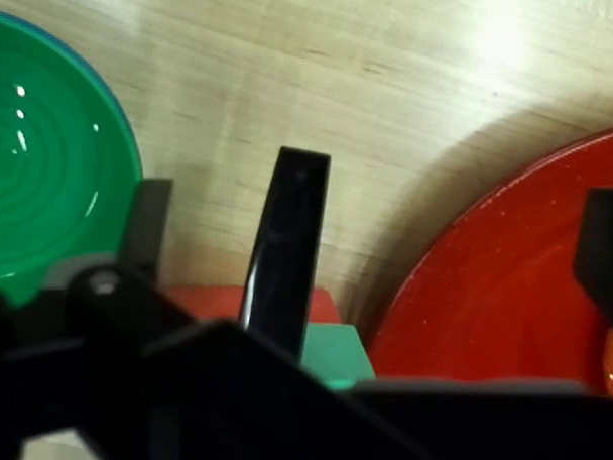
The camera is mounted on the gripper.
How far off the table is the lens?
roughly 277 mm

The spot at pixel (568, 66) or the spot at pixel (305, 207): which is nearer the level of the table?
the spot at pixel (568, 66)

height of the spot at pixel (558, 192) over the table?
roughly 21 mm

